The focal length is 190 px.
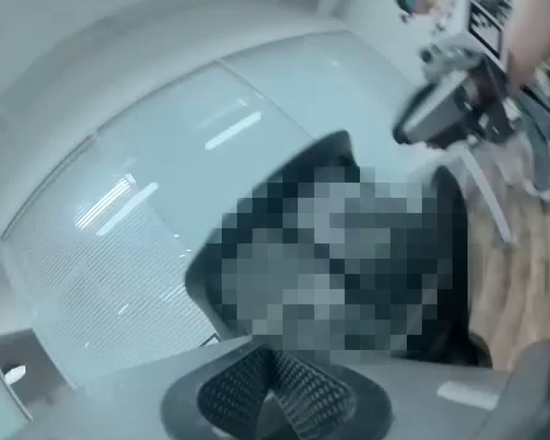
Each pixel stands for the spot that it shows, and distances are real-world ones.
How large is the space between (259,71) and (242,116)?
0.537 meters

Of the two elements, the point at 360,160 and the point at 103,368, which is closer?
the point at 103,368

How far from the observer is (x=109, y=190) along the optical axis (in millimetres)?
848

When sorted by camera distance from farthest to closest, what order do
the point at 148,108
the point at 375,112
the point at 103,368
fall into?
1. the point at 375,112
2. the point at 148,108
3. the point at 103,368

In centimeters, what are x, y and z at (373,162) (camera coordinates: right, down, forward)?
(73.5, -43.7, 135.8)

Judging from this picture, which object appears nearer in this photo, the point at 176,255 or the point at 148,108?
the point at 176,255

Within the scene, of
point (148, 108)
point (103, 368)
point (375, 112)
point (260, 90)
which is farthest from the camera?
point (375, 112)

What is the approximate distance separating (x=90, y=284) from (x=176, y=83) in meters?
1.416

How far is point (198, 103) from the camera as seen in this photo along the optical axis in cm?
112.8

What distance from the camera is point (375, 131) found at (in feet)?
4.870

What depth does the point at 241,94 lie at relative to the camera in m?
1.231

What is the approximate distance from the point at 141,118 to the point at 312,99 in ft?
4.018

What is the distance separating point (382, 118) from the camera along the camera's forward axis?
5.153 ft

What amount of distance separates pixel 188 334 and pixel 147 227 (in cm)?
58.2

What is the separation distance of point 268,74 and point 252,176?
38.01 inches

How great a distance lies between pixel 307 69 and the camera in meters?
1.502

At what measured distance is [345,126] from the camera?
1395 millimetres

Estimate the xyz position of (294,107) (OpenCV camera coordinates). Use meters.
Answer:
(0.150, -0.823, 1.313)

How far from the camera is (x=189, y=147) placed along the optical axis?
103.1 centimetres

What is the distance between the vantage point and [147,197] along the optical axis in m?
0.898

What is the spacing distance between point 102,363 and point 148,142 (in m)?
1.279

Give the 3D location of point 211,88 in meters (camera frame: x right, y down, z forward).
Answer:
(-0.429, -0.944, 1.188)

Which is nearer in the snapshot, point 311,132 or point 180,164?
point 180,164
